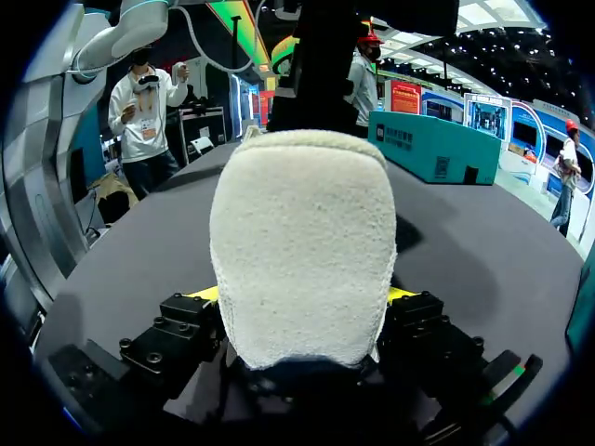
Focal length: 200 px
[request] Taking depth into account, what's the distance between point (379,283) and point (438,273)? Give it in mm.
[reply] Somewhere around 145 millimeters.
[request] Which one's further back, point (222,81) or point (257,251)?
[reply] Looks like point (222,81).
[request] What's the depth of point (246,87) in this frame? Give it in mm.
[reply] About 5382 millimeters.
[request] Tell me the distance from the camera to point (379,283). Give it in mm.
[reply] The depth is 56 millimeters.
[request] What's the camera depth reading for point (213,141)? Give it in mm.
[reply] About 2237 millimeters.
